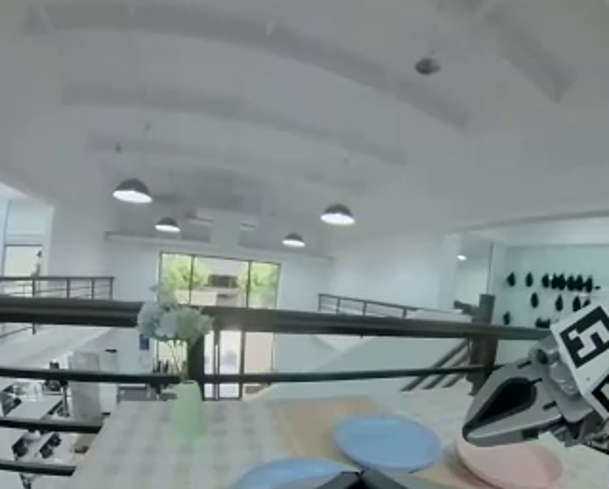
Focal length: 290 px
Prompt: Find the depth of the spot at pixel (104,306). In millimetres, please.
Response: 754 millimetres

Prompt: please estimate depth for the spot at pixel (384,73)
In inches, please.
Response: 124.1 inches

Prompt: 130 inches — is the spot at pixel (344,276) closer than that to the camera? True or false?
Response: False

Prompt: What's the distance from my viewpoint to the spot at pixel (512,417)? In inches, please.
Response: 8.0 inches

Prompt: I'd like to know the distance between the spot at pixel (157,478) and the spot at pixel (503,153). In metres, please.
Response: 4.039 metres

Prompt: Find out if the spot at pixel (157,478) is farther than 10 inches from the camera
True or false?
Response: True

